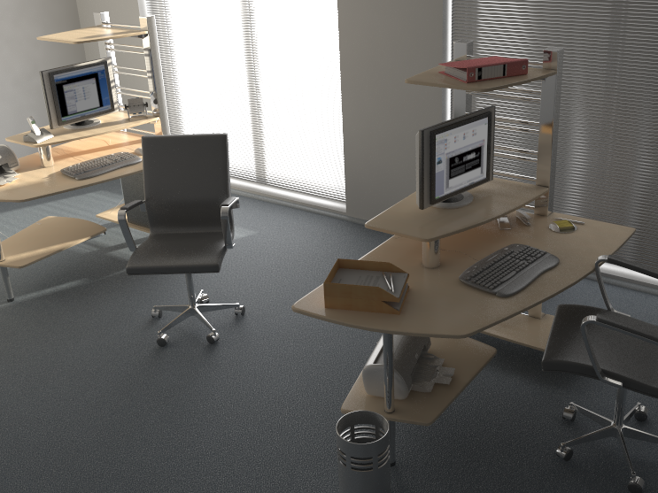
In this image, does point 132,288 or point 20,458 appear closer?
point 20,458

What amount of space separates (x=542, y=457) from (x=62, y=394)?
2.35 metres

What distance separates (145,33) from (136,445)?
109 inches

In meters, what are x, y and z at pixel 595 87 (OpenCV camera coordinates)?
(1.54, -0.92, 4.46)

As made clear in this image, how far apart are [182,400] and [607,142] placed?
2.79 m

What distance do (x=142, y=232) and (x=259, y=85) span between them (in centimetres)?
142

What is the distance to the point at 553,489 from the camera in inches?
127

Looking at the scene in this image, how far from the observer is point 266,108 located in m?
6.03

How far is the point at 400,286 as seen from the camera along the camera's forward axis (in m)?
3.18

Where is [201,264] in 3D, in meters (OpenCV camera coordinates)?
(-0.66, 0.09, 4.08)

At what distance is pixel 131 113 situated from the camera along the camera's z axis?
5.33 meters

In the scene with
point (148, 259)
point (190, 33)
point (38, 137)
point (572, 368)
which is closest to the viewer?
point (572, 368)

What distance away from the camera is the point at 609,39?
14.1 feet

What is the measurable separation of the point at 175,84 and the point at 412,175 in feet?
7.73

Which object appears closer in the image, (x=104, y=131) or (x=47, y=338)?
(x=47, y=338)

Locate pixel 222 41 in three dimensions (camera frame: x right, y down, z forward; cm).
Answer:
(-82, -159, 606)

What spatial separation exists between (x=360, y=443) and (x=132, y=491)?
1.05 m

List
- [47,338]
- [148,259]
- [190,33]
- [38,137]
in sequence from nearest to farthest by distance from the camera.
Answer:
[148,259], [47,338], [38,137], [190,33]

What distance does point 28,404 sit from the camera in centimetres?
396

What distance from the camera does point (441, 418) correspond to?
12.1 ft

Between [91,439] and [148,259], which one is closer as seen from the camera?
[91,439]

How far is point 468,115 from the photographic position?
11.8 ft

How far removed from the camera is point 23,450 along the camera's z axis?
11.9ft
